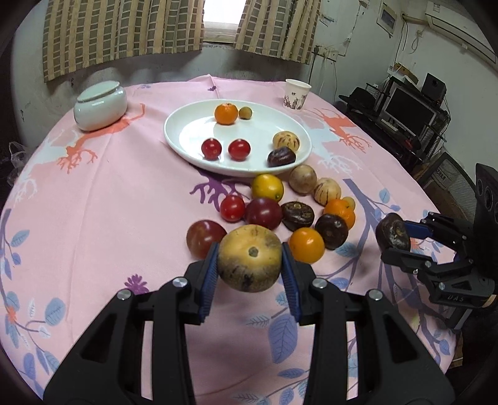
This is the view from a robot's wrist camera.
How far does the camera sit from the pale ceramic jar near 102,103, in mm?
I'd estimate 269 millimetres.
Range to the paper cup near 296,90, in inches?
I'd say 17.1 inches.
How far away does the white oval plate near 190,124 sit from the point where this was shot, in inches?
It's about 13.0 inches away.
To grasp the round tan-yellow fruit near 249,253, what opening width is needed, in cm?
It's about 3.5 centimetres across.
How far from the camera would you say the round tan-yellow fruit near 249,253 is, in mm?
Around 99 millimetres.
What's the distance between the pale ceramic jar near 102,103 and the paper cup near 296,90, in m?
Roughly 0.462 metres.
